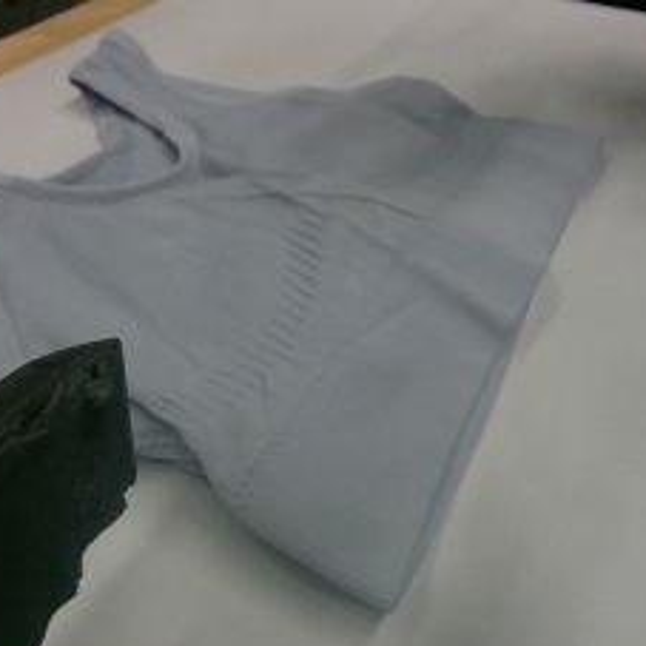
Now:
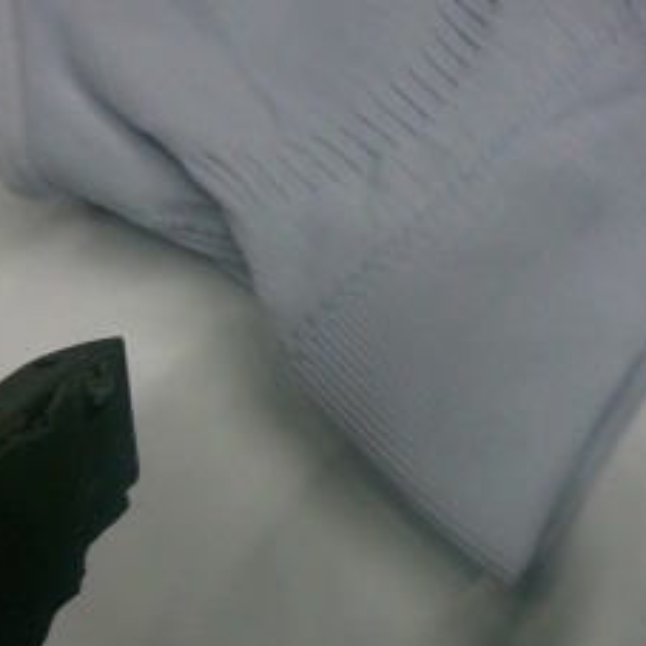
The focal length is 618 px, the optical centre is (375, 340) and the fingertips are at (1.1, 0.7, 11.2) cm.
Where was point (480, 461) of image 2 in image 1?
[360, 543]
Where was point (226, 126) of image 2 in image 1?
[168, 379]
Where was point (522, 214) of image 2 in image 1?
[357, 391]
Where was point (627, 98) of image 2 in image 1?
[408, 305]
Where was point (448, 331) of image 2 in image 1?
[326, 471]
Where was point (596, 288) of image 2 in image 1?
[412, 425]
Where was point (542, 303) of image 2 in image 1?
[380, 441]
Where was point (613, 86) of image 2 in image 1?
[397, 301]
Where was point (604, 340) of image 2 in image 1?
[425, 454]
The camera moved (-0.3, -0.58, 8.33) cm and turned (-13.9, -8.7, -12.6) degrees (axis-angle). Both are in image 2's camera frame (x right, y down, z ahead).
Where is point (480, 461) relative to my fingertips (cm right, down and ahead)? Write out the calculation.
Same point in image 1: (360, 543)
Lens distortion: small
With the camera's turn undone = (360, 543) rotated by (13.9, 8.7, 12.6) degrees = (426, 390)
Disparity in y = 390 − 461 = -71 px
Pixels from centre = 390 − 340 = 50 px
Depth = (focal length × move down − pixels from centre × move ahead) / disparity = (618 × (-0.58) − 50 × 8.33) / (-71) = (-358.44 − 416.5) / (-71) = -774.94 / (-71) = 10.9 cm
Right of the camera = (x − centre x) × depth / focal length = (480 − 375) × 10.9 / 618 = 1.9 cm
Down from the camera = (y − centre y) × depth / focal length = (461 − 340) × 10.9 / 618 = 2.1 cm
From the fingertips = (right, down, depth) − fingertips = (1.9, 2.1, 10.9) − (1.1, 0.7, 11.2) = (0.8, 1.4, -0.3) cm
Between the fingers? maybe
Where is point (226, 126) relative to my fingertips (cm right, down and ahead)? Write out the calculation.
Same point in image 1: (168, 379)
Lens distortion: small
With the camera's turn undone = (168, 379) rotated by (13.9, 8.7, 12.6) degrees = (277, 195)
Disparity in y = 195 − 126 = 69 px
Pixels from centre = 195 − 340 = -145 px
Depth = (focal length × move down − pixels from centre × move ahead) / disparity = (618 × (-0.58) − (-145) × 8.33) / 69 = (-358.44 − (-1207.85)) / 69 = 849.41 / 69 = 12.3 cm
Right of the camera = (x − centre x) × depth / focal length = (226 − 375) × 12.3 / 618 = -3.0 cm
Down from the camera = (y − centre y) × depth / focal length = (126 − 340) × 12.3 / 618 = -4.3 cm
From the fingertips = (right, down, depth) − fingertips = (-3.0, -4.3, 12.3) − (1.1, 0.7, 11.2) = (-4.1, -5.0, 1.1) cm
Between the fingers? no
